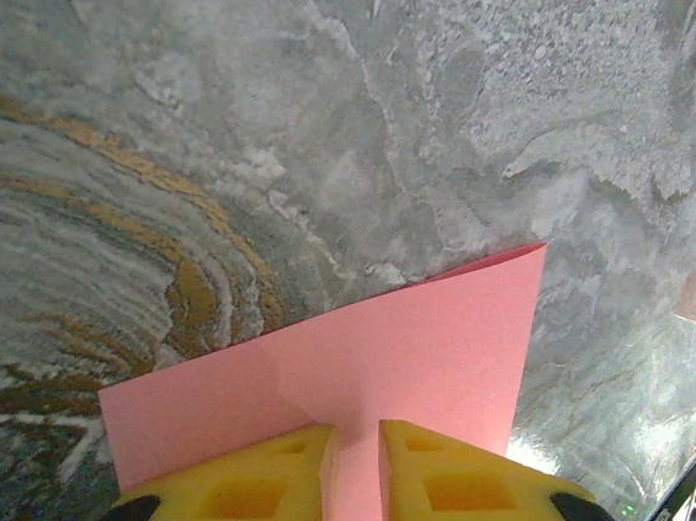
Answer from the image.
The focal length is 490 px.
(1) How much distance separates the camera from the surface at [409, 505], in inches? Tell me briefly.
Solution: The estimated depth of the surface at [409, 505] from the camera is 2.4 inches.
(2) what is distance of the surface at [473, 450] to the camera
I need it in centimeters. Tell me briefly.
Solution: In this image, the depth of the surface at [473, 450] is roughly 7.5 centimeters.
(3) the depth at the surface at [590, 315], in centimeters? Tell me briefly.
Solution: In this image, the depth of the surface at [590, 315] is roughly 15.6 centimeters.
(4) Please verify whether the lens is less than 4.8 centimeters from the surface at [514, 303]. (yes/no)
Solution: No.
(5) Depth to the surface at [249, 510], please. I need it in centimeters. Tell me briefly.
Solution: The z-distance from the camera to the surface at [249, 510] is 7.1 centimeters.
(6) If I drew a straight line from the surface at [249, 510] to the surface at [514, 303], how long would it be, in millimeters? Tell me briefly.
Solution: As the crow flies, the surface at [249, 510] to the surface at [514, 303] is 77 millimeters.
